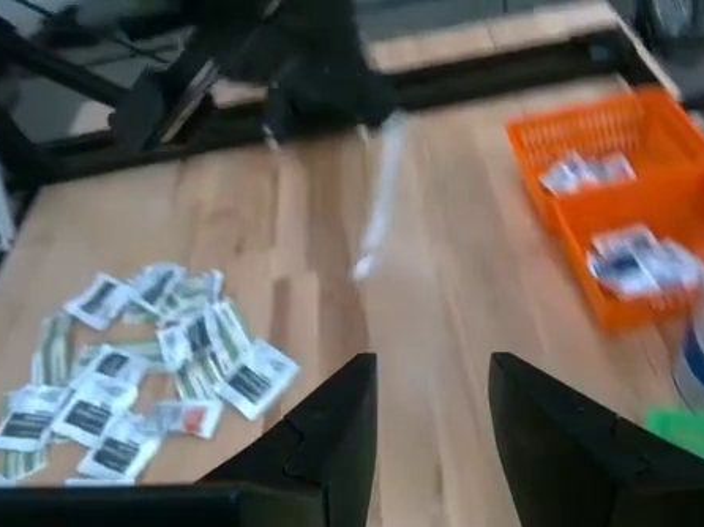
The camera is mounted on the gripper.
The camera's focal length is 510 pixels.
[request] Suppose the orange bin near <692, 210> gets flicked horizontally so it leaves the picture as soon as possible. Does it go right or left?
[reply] right
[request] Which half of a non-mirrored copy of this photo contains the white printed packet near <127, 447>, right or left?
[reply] left
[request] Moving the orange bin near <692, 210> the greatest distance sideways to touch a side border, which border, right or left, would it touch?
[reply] left
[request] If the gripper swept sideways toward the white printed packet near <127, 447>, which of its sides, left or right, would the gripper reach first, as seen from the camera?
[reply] right
